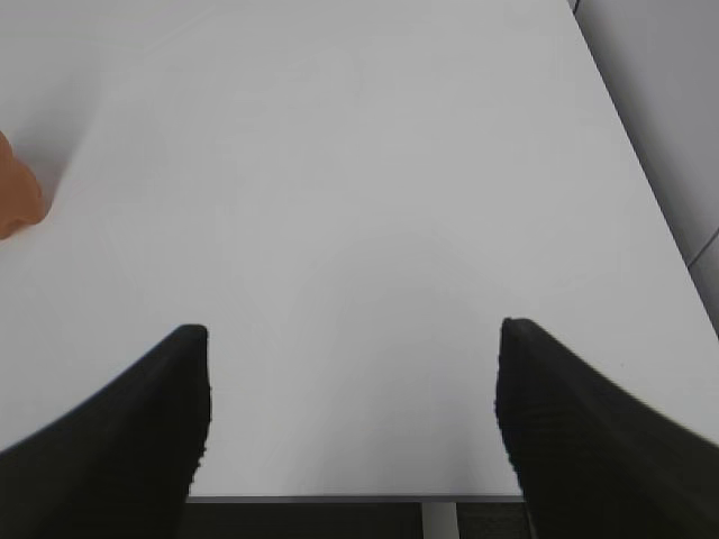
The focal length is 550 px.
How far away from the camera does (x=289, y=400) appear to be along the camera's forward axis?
36.5 cm

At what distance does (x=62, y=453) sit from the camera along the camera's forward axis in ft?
0.240

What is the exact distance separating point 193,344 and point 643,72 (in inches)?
23.76

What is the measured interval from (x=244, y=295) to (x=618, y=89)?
1.580 feet

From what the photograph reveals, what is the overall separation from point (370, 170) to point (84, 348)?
26.4cm

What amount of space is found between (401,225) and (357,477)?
200 mm

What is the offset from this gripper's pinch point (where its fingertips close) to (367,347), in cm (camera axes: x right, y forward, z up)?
(0.5, 26.8, -4.4)

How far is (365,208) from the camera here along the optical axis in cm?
46.3

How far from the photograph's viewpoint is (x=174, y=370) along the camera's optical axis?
0.323 feet

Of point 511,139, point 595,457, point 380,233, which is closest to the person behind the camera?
point 595,457

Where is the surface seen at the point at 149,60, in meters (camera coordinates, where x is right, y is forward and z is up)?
(-0.217, 0.569, 0.194)

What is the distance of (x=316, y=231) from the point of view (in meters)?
0.447

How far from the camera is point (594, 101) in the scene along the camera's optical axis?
0.554 metres

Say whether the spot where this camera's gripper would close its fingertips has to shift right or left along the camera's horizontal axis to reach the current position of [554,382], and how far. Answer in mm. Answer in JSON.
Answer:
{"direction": "right", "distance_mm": 33}

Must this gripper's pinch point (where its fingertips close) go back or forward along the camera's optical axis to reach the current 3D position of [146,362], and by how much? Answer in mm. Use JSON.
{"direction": "back", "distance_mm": 22}

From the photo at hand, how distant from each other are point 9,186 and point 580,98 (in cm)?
51.2

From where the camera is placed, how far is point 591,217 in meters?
0.464

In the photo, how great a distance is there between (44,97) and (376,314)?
0.389 m

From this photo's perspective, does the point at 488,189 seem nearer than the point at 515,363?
No

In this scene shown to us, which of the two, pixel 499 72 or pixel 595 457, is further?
pixel 499 72

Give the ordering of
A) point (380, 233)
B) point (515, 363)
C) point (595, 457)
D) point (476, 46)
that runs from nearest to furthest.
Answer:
point (595, 457) → point (515, 363) → point (380, 233) → point (476, 46)

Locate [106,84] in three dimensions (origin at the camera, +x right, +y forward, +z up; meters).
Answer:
(-0.250, 0.543, 0.161)

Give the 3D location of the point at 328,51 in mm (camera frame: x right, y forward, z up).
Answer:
(-36, 589, 211)

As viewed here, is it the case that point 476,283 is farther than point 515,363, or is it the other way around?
point 476,283

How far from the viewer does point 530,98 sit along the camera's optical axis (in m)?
0.554

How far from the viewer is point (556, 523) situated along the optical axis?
9.3 cm

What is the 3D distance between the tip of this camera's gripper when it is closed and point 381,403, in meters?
0.256
